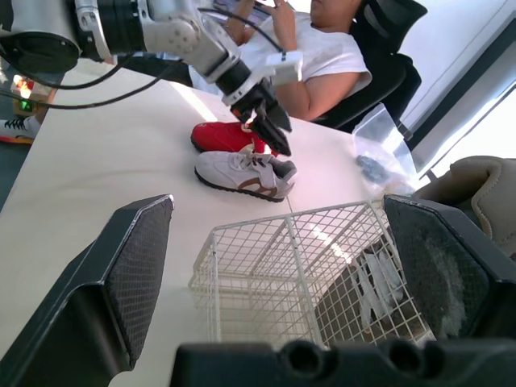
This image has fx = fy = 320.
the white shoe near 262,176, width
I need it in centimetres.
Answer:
I'd put it at 6.2 centimetres.
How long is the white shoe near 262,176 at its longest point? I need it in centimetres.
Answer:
I'd guess 15.4 centimetres.
